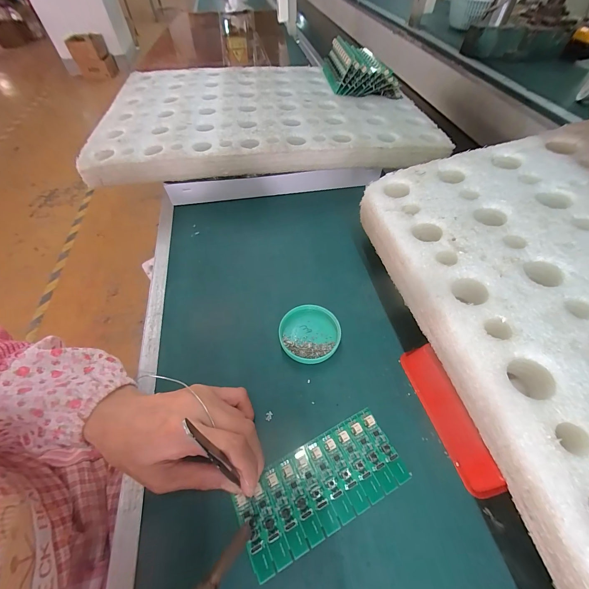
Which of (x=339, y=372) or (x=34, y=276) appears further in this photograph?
(x=34, y=276)

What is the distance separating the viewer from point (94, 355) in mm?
262

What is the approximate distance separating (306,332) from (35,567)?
0.279 metres

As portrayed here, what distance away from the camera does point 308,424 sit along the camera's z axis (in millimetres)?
256

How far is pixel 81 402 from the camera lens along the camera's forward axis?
8.57 inches

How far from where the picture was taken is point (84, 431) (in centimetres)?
21.0

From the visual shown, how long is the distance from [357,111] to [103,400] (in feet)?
1.787

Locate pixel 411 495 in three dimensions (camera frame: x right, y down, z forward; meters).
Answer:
(0.095, 0.164, 0.224)

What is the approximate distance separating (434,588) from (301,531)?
0.097m

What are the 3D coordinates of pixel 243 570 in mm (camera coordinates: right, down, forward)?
(-37, 199, 198)

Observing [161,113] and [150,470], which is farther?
[161,113]

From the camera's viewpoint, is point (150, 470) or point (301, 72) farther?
point (301, 72)

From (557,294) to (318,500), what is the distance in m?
0.242

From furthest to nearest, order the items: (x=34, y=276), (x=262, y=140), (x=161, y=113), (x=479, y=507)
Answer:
1. (x=34, y=276)
2. (x=161, y=113)
3. (x=262, y=140)
4. (x=479, y=507)

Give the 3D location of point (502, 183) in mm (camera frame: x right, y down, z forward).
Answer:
(208, -111, 275)

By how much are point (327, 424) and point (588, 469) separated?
0.169m

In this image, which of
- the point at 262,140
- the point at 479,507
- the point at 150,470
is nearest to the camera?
the point at 150,470

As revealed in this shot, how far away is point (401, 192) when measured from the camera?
11.49 inches

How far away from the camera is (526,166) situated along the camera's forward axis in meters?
0.284

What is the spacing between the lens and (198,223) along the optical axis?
42.3 cm

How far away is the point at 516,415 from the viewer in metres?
0.164

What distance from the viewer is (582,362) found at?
0.573ft

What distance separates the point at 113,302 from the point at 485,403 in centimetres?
150.5
